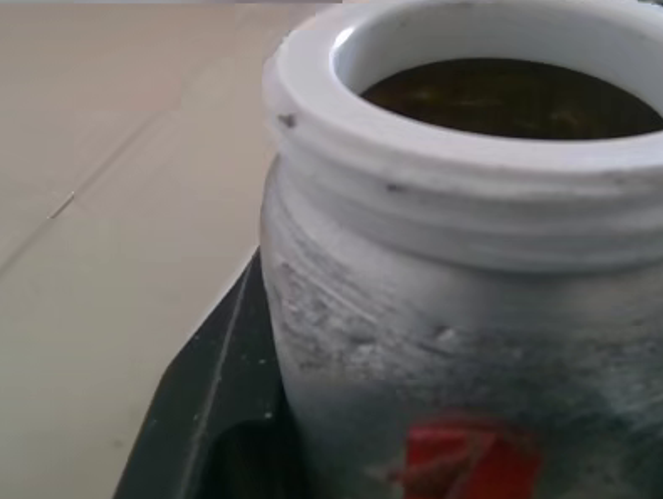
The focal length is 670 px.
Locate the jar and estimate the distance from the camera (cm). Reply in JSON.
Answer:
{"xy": [521, 294], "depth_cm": 5.1}

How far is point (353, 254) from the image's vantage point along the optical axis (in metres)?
0.05

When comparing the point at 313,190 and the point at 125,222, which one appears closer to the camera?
the point at 313,190

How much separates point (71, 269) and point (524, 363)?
324 millimetres

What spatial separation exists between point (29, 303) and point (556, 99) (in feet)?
1.01

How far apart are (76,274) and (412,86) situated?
305 mm

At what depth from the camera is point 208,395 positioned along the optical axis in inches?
2.52

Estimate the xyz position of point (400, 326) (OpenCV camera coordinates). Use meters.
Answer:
(0.006, 0.006, 0.054)

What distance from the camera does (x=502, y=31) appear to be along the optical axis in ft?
0.21

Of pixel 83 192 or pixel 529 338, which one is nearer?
pixel 529 338

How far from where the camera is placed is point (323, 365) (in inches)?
2.31

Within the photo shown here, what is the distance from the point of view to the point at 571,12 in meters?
0.06

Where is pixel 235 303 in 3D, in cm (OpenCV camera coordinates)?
(-1.0, 0.6, 7.3)

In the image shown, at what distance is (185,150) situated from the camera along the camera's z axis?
0.44m

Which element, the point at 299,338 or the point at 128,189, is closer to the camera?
the point at 299,338

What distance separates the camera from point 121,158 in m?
0.44

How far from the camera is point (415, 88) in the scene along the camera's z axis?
67 millimetres

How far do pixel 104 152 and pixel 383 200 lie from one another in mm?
426
